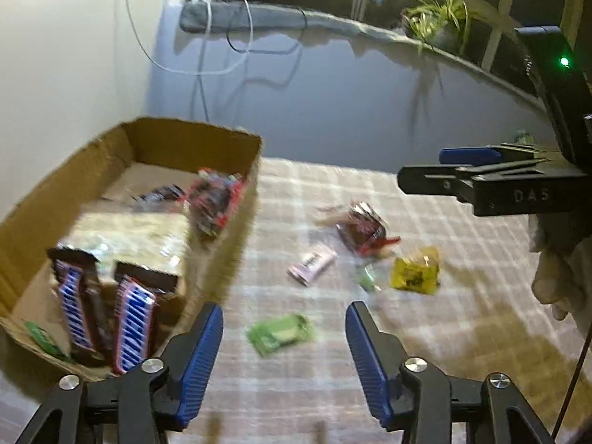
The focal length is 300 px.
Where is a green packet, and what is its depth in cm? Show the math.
Position in the image: (281, 333)
Edge pixels: (273, 316), (285, 347)
Span in the image = √((285 - 273)² + (347 - 316)²) = 33 px
Physical span ≈ 2.4 cm
Depth = focal length · physical span / span in the image = 300 · 2.4 / 33 = 21.8 cm
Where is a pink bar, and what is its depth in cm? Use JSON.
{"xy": [312, 263], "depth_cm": 25.5}
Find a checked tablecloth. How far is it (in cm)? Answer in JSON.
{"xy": [457, 345], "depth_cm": 21.2}
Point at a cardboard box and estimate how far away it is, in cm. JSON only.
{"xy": [193, 138], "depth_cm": 30.2}
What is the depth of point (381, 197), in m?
0.356
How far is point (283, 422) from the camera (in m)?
0.155
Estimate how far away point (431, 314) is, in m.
0.235
